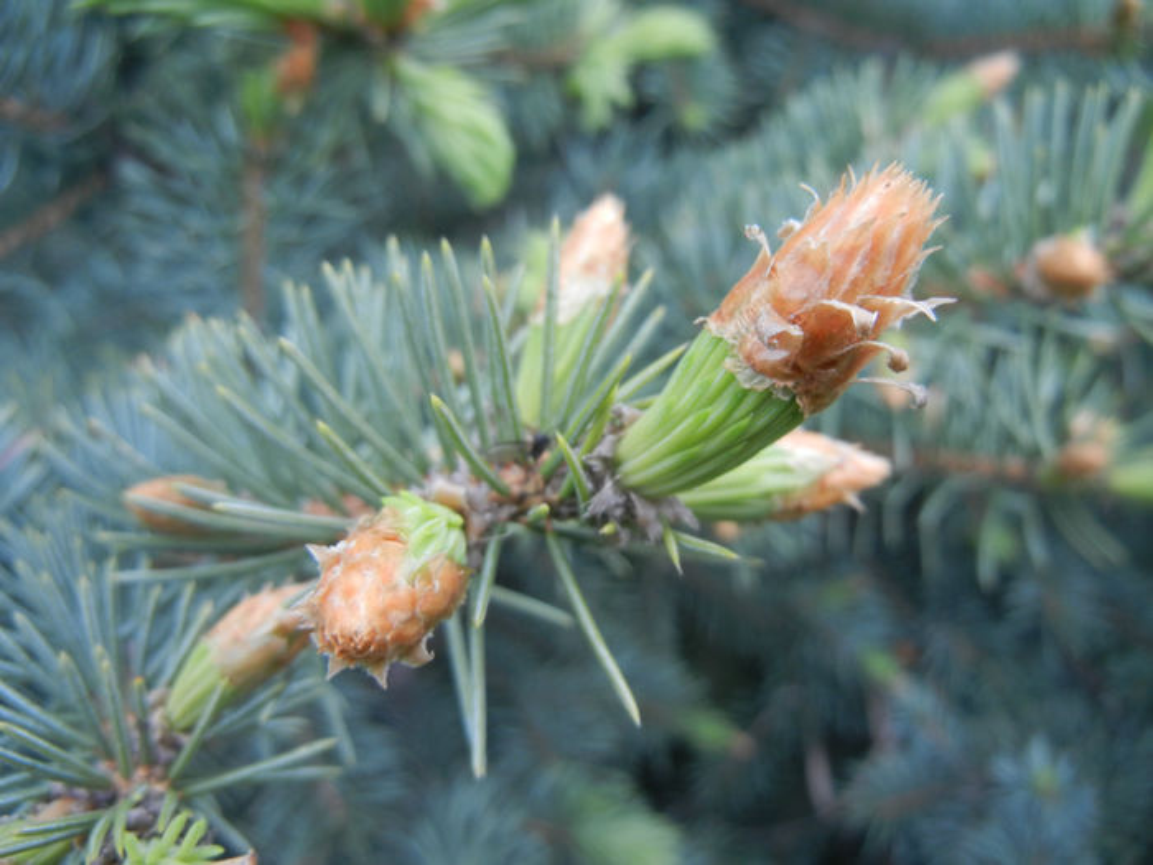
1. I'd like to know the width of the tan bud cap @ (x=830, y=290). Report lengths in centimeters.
0.9 cm
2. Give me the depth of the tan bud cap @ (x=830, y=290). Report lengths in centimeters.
6.3 cm
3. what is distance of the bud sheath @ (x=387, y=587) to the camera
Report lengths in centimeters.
6.7 cm
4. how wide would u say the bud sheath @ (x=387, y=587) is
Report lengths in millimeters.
9 mm
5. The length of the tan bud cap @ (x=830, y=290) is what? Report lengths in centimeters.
1.5 cm
